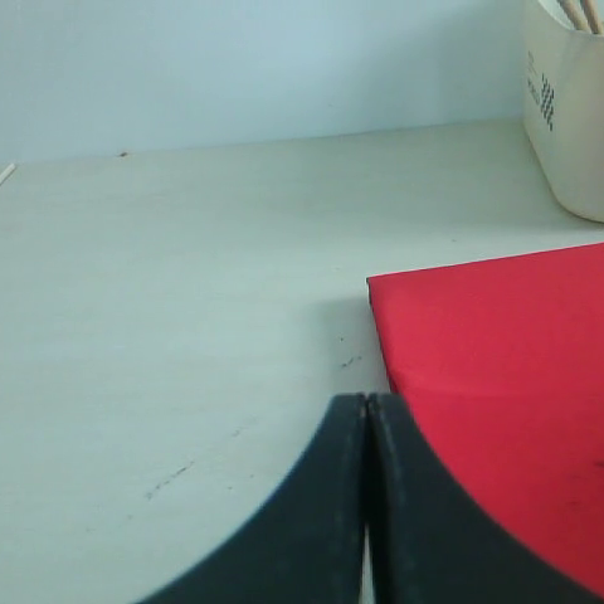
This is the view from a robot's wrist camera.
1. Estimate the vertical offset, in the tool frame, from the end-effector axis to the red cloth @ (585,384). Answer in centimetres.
down by 10.0 cm
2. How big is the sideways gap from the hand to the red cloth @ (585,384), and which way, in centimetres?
right by 11.7 cm
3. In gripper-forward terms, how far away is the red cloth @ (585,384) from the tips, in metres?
approximately 0.190 m
